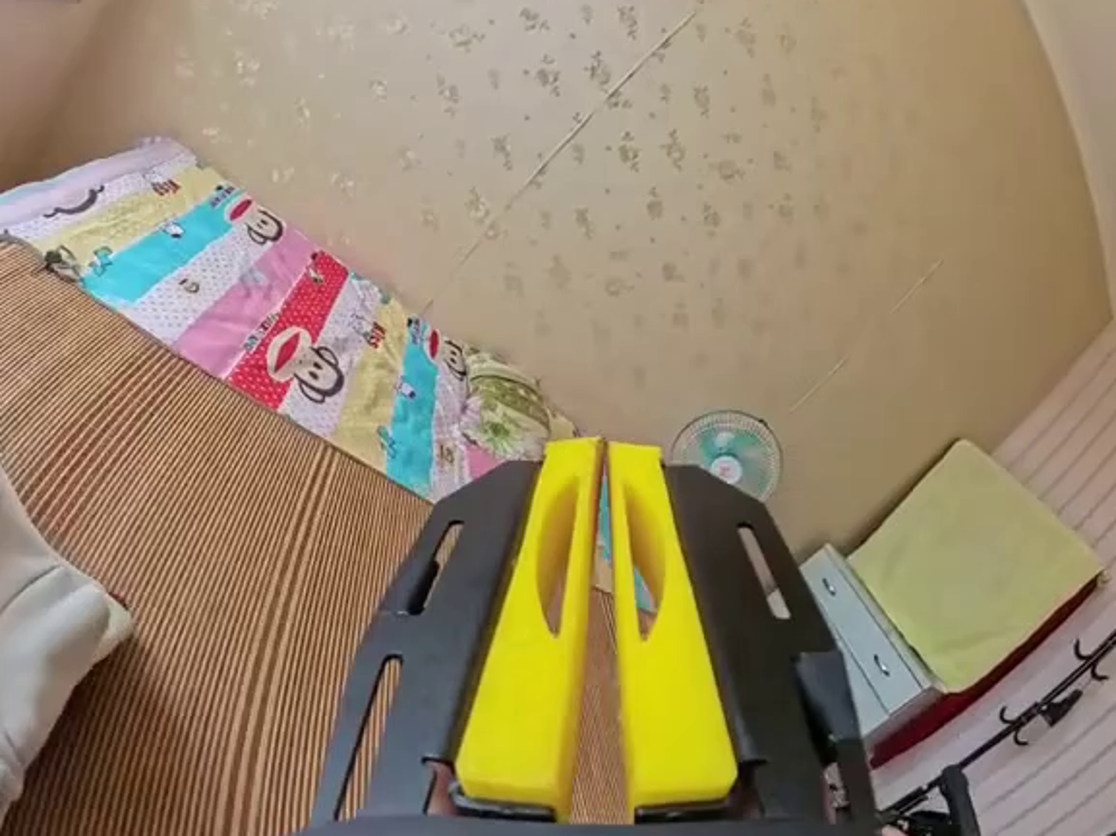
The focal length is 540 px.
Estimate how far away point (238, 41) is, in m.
1.157
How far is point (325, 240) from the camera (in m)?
1.592
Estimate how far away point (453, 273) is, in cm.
175.9
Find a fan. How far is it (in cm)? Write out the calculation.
Pixel: (735, 447)
Edge pixels: (685, 428), (780, 467)
Size in pixels = sqrt((780 - 685)**2 + (467 - 428)**2) = 103 px
Real size ~ 39.1 cm
Distance = focal length * real size / size in pixels = 540 * 39.1 / 103 = 205.0 cm
